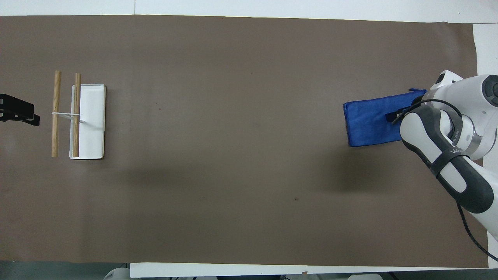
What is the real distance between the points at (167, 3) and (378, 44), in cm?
71.9
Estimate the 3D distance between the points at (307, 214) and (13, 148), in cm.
95.7
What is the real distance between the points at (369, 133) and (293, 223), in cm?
37.8
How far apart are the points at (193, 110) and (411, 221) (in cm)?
77.7
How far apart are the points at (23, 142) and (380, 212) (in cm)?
115.8
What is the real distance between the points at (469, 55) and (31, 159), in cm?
146.5
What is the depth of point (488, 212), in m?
0.421
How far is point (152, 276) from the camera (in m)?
0.813
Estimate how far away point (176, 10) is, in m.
0.886
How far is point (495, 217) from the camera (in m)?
0.414
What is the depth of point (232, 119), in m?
0.857
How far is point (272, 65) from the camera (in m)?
0.876
